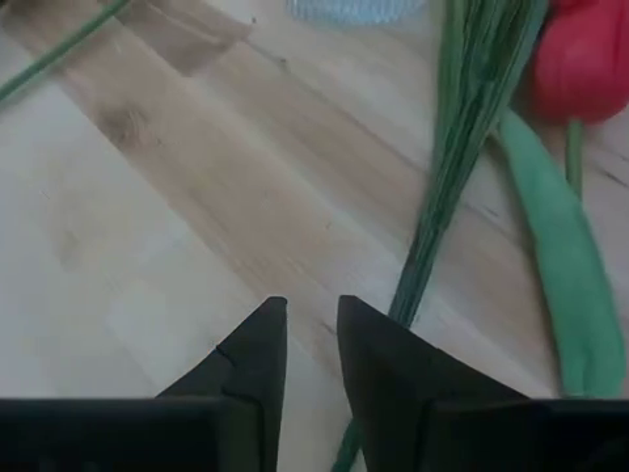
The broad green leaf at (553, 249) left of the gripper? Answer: No.
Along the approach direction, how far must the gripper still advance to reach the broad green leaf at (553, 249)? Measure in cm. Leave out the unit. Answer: 2.7
